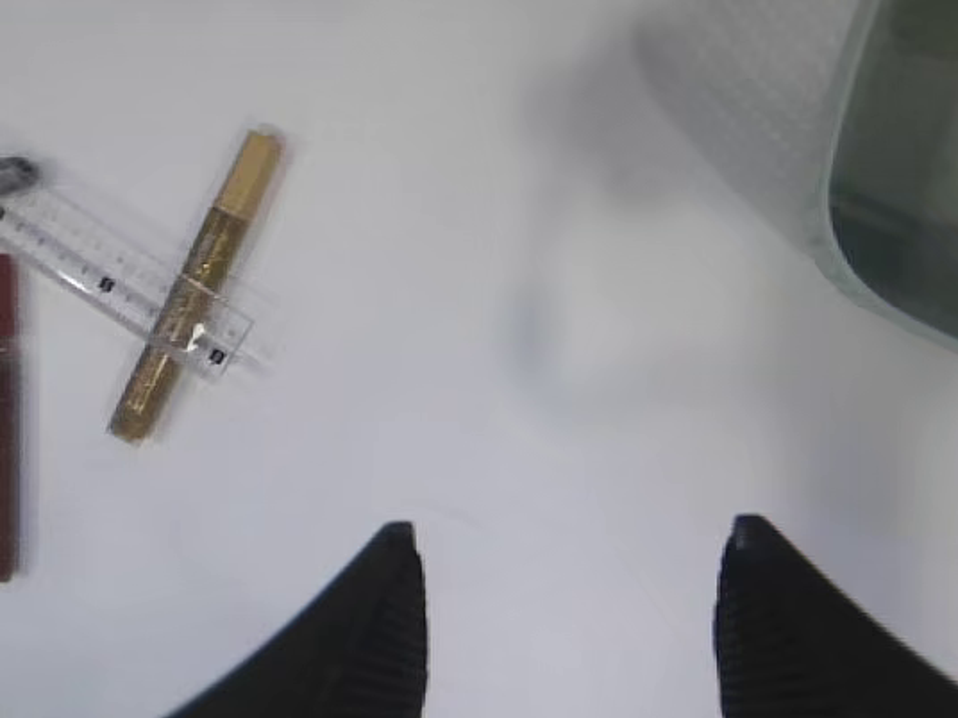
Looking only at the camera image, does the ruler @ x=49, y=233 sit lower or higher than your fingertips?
higher
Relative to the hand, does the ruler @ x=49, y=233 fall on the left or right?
left
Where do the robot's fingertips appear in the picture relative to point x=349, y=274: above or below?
below
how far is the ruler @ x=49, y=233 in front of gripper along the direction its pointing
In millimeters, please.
242
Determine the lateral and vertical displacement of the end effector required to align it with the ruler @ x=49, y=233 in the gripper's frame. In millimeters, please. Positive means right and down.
-198, 25
